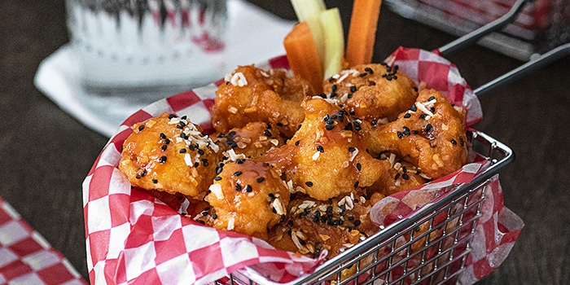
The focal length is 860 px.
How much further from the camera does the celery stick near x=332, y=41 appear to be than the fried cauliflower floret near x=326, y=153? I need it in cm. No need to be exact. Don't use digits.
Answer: eight centimetres
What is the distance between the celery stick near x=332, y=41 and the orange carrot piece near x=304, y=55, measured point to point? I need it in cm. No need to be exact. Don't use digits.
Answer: two centimetres
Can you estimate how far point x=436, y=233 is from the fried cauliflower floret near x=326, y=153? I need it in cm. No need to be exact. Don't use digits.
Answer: six centimetres
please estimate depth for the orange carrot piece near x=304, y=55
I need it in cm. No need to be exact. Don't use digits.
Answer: forty-four centimetres
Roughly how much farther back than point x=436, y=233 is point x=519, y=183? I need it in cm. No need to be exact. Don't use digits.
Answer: fourteen centimetres
